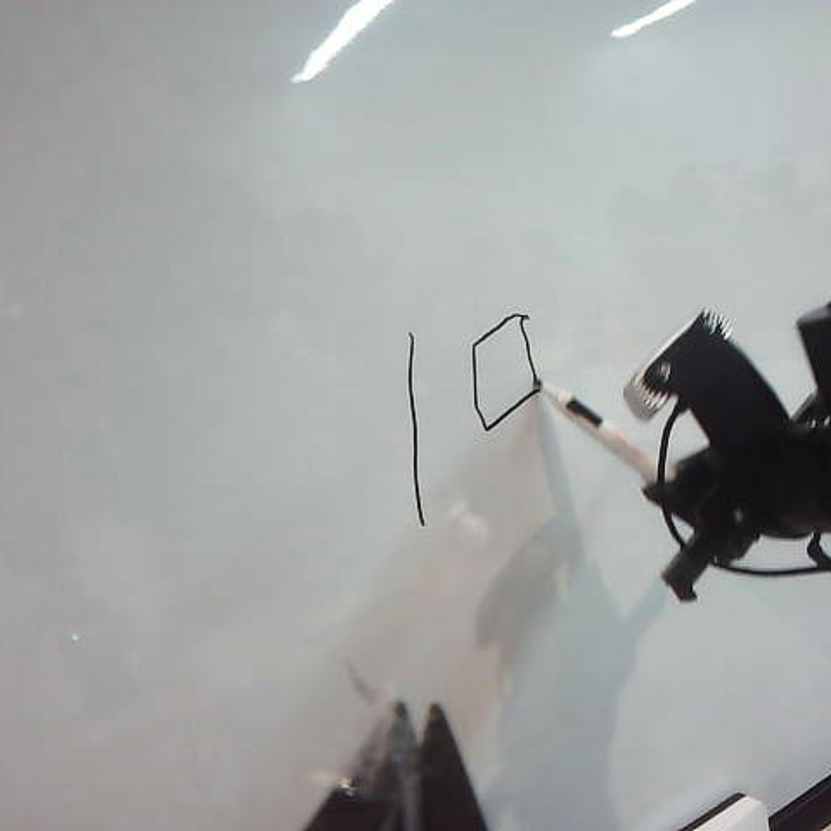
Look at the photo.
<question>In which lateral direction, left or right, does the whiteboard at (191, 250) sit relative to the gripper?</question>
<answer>left</answer>
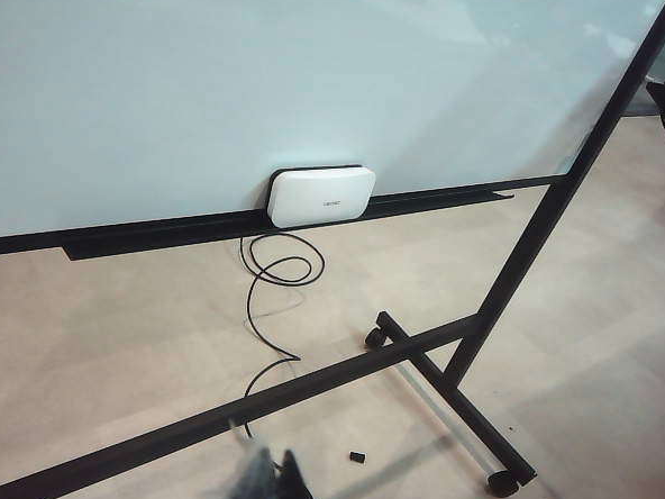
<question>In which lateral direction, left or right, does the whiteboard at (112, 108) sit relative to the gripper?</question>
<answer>left</answer>
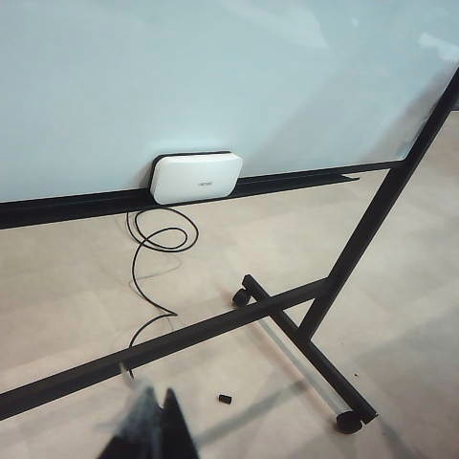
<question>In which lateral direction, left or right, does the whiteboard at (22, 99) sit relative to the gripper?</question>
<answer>left</answer>
